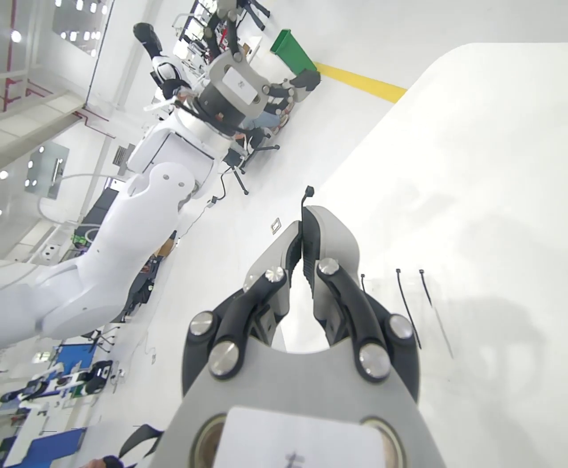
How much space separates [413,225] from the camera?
0.295 meters

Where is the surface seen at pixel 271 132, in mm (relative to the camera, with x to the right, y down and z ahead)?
(-372, -1085, 2469)

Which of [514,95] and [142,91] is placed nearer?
[514,95]

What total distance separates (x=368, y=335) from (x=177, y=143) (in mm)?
308

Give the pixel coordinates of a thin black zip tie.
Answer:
(303, 204)

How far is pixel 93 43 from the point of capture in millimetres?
4938

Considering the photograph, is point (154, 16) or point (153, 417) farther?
point (154, 16)

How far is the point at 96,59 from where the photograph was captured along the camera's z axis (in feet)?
16.734

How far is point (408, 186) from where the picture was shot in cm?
32.3

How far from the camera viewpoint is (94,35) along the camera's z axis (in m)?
4.867

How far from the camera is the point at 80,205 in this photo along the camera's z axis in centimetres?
511.3

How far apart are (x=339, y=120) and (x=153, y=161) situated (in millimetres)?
1656

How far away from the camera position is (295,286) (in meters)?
0.421

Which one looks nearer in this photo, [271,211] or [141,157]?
[141,157]

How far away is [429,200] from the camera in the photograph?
0.291m

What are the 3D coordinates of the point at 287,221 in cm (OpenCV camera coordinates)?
(-11.6, 2.5, 167.7)

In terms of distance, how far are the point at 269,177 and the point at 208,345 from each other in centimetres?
220.0

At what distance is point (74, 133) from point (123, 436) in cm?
691.7
